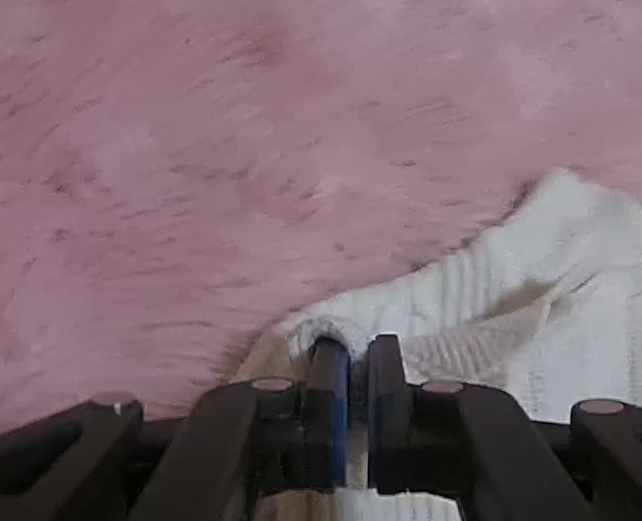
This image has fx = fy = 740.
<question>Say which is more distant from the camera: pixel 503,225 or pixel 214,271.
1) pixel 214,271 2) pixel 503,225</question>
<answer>2) pixel 503,225</answer>
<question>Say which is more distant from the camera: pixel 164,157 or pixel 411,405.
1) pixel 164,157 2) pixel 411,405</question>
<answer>1) pixel 164,157</answer>
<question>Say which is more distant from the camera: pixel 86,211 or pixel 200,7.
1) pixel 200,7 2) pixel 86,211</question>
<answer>1) pixel 200,7</answer>
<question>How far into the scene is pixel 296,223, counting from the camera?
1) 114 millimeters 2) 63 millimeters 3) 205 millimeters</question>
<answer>3) 205 millimeters</answer>
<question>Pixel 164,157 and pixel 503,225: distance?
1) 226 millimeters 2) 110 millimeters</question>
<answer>2) 110 millimeters</answer>
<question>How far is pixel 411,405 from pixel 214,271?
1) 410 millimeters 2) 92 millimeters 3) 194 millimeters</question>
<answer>2) 92 millimeters</answer>
